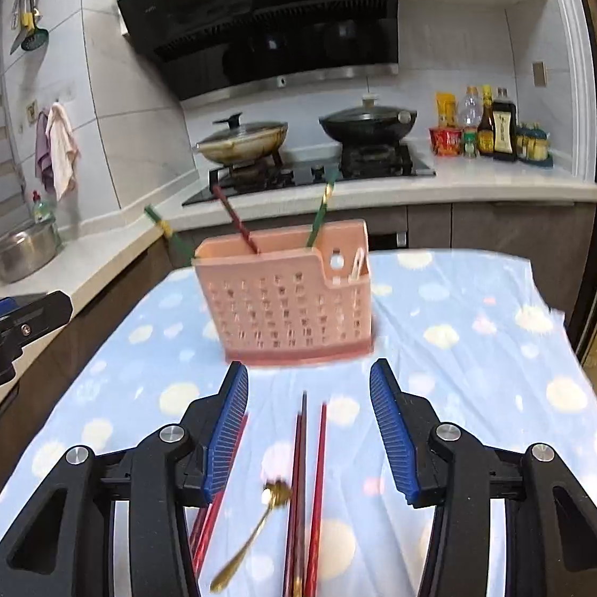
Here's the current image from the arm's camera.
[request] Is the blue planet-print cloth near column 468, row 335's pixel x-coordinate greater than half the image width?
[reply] Yes
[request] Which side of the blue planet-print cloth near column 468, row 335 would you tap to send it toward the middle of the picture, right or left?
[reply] Right
